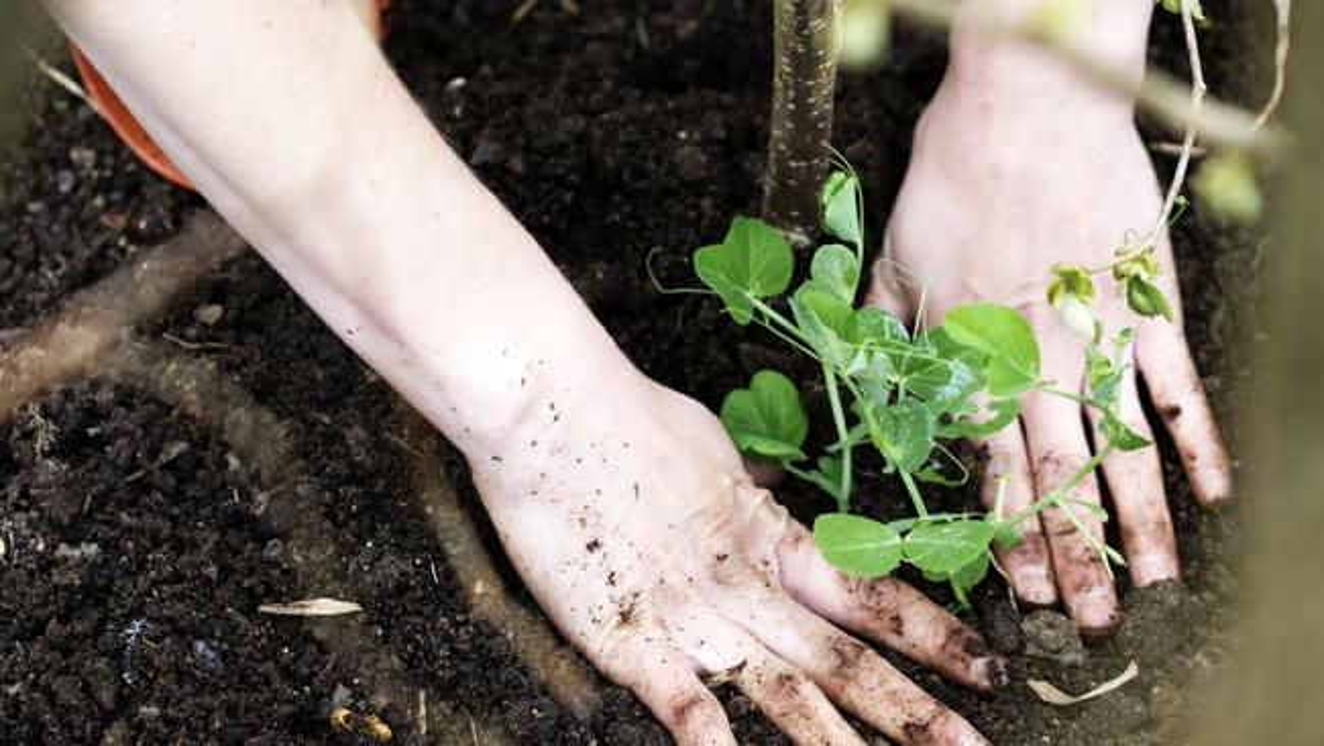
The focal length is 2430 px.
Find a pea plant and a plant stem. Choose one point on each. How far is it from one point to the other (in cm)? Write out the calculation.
Pea plant: at (905, 388), depth ≈ 72.9 cm
Plant stem: at (840, 435), depth ≈ 76.5 cm
Offset across the image ≈ 2.3 cm
Depth offset = 76.5 − 72.9 = 3.6 cm
Straight-line distance = √(offset across the image² + depth offset²) = √(2.3² + 3.6²) = 4.3 cm
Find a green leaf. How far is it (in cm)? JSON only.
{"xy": [746, 265], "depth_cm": 76.3}
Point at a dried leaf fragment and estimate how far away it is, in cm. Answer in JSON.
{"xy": [1086, 696], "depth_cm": 76.6}
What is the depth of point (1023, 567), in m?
0.78
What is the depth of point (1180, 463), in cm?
82.7
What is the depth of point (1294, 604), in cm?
45.9
